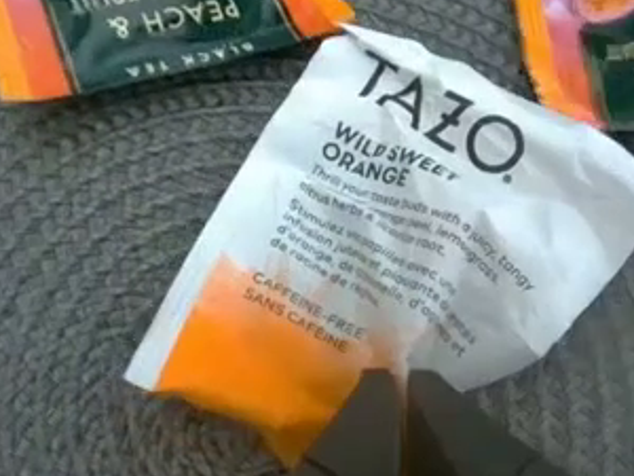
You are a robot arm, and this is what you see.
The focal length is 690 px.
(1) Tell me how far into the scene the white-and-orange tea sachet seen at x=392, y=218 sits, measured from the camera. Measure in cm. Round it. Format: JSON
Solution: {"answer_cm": 11}
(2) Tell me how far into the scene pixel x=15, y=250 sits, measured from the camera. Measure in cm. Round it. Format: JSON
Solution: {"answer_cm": 11}
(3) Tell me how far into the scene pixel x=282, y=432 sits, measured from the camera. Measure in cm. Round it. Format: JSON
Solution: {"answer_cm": 10}
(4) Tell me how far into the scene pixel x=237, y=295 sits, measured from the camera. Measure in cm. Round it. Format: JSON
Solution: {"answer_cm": 11}
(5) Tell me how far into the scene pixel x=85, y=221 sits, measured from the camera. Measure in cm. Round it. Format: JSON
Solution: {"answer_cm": 11}
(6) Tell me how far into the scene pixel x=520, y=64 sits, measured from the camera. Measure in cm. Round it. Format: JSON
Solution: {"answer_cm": 13}
